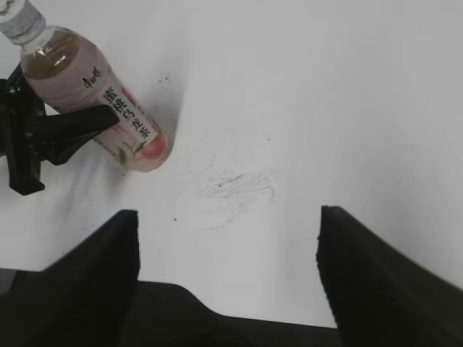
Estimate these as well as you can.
If the robot shifts sideways to the camera's right, does it go away from or toward the cap @ (22, 22)?
away from
If the image were mistakenly rotated 180 degrees, which side of centre would the cap @ (22, 22) land on, left or right?
right
